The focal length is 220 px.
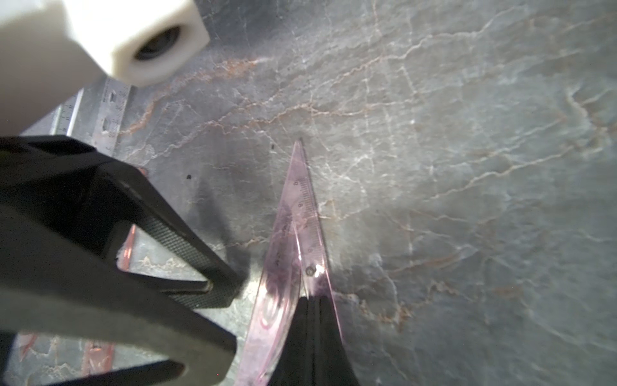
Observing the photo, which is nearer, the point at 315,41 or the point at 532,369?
the point at 532,369

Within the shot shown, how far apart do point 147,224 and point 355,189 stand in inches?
3.74

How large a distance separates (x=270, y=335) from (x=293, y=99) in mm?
114

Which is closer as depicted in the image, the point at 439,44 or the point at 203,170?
the point at 439,44

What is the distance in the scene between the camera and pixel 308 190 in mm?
108

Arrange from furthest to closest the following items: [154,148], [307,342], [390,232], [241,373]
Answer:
1. [154,148]
2. [241,373]
3. [390,232]
4. [307,342]

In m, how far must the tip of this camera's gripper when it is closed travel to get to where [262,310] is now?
0.032

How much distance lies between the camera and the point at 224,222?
0.125 meters

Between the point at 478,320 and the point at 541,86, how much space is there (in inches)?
3.29

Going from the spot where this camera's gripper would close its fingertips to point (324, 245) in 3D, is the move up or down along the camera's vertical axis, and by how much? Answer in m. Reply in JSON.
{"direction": "up", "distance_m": 0.025}

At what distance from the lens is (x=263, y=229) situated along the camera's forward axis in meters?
0.115

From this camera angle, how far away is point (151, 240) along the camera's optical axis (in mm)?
144

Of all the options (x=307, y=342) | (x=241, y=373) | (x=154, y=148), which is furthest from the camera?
(x=154, y=148)

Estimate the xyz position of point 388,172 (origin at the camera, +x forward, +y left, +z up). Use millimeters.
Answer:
(95, -35, 7)

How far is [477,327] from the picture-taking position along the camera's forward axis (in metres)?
0.081

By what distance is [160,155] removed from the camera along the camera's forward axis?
0.481ft

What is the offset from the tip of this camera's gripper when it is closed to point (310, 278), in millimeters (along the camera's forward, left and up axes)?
(9, 0, 10)

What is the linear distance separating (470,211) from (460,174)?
14 mm

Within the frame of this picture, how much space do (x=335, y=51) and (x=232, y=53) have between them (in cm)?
6.5

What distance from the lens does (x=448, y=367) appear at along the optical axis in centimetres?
8.3

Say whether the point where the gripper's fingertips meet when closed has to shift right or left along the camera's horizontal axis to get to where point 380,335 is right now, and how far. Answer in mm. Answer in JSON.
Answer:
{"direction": "right", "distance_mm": 30}

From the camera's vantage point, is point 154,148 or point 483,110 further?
point 154,148

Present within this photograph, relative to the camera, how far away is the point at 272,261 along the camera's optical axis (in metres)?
0.112

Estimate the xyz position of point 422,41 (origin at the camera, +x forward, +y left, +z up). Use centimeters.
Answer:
(9.3, -4.9, 5.9)

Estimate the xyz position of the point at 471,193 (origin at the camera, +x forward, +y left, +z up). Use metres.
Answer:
(0.084, -0.063, -0.002)

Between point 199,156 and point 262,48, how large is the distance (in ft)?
0.230

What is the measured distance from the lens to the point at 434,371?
85 millimetres
